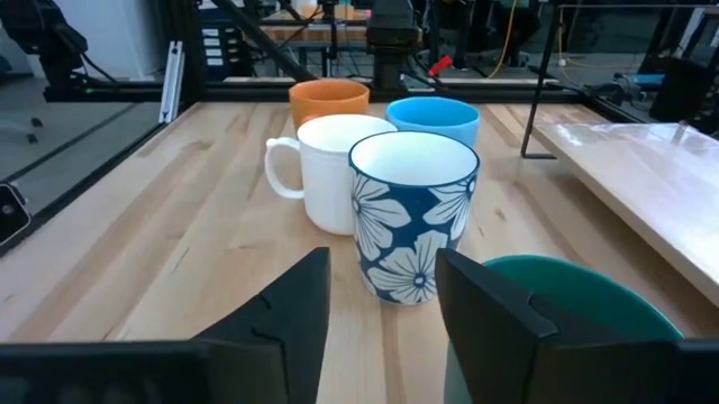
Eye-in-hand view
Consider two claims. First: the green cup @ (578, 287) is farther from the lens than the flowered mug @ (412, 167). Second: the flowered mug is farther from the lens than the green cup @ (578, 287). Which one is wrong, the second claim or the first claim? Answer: the first claim
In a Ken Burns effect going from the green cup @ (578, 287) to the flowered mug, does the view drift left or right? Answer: left
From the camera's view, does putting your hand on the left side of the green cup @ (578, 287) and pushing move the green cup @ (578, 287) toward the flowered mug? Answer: no
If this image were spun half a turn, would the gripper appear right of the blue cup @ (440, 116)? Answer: yes
